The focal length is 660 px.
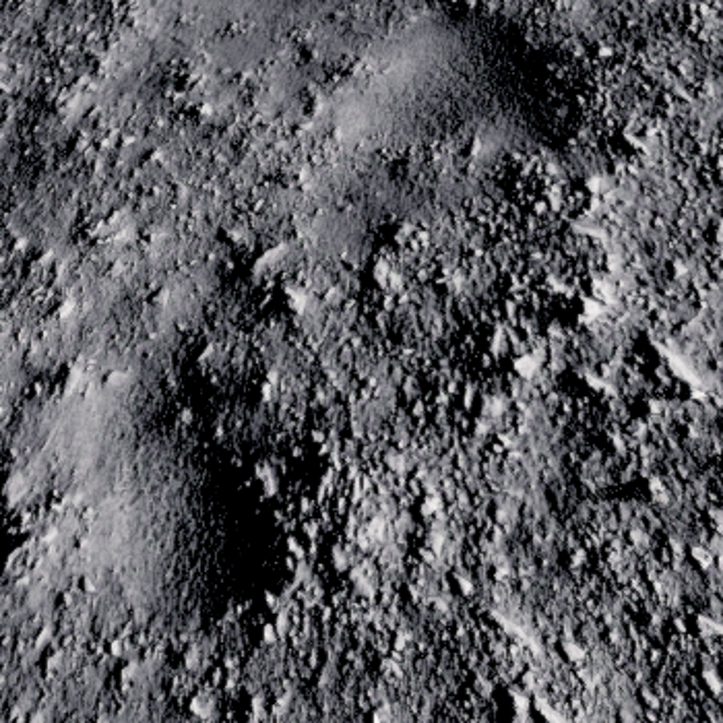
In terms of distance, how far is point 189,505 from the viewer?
224cm

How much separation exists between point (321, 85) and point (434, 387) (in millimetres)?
1690

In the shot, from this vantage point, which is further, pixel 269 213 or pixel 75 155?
pixel 75 155

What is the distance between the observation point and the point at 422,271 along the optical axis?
2.51 meters

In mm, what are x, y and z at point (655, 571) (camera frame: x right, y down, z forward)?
(787, 565, 1937)

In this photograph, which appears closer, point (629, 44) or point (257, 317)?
point (257, 317)

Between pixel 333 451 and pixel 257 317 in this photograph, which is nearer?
pixel 333 451

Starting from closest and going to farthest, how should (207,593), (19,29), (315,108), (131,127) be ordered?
1. (207,593)
2. (315,108)
3. (131,127)
4. (19,29)

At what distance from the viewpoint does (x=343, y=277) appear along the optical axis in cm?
256

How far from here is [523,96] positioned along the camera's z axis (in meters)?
2.83

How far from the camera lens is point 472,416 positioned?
2.22 metres

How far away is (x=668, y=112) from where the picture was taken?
2.65 metres

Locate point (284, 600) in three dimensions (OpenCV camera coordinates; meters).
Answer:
(-0.25, 0.72, 2.05)

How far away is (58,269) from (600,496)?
2.38 metres

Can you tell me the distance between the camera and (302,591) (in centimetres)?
205

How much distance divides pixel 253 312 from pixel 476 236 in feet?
2.96

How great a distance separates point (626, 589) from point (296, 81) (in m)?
2.56

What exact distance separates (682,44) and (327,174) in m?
1.54

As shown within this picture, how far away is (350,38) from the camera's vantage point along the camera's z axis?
3.23 metres

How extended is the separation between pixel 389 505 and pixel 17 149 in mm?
2795

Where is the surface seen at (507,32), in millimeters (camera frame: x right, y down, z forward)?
(649, -1509, 3028)

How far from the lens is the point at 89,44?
3.68 metres

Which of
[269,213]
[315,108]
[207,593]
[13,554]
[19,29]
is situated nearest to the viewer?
[207,593]
